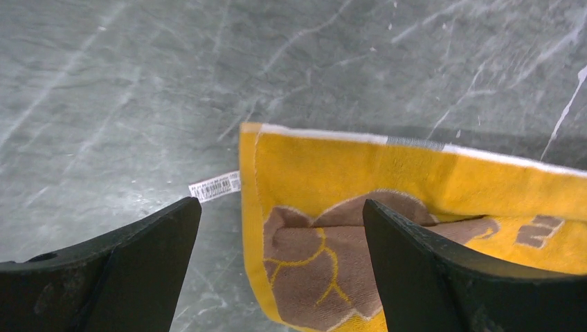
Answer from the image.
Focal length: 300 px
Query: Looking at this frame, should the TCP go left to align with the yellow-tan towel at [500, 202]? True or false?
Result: False
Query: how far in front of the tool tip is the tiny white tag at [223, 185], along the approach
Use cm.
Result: 5.1
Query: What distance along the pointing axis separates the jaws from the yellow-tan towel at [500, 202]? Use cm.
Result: 6.2
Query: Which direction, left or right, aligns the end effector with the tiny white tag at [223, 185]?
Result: left
